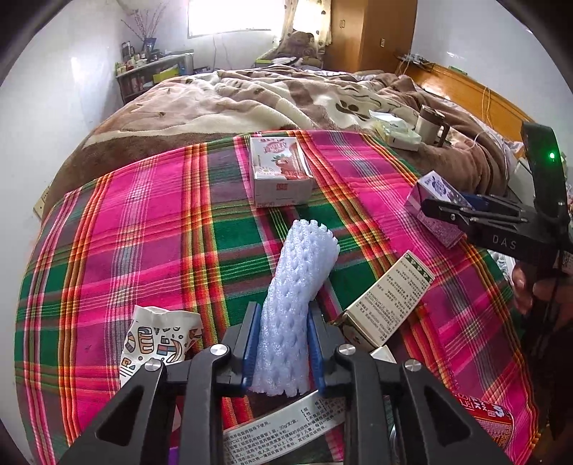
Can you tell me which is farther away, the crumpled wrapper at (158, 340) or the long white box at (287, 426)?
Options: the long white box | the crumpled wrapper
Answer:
the crumpled wrapper
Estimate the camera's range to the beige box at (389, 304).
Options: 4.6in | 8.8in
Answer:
4.6in
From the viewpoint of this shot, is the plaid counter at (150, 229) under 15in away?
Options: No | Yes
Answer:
Yes
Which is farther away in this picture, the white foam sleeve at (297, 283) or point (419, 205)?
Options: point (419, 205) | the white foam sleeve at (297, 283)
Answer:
point (419, 205)
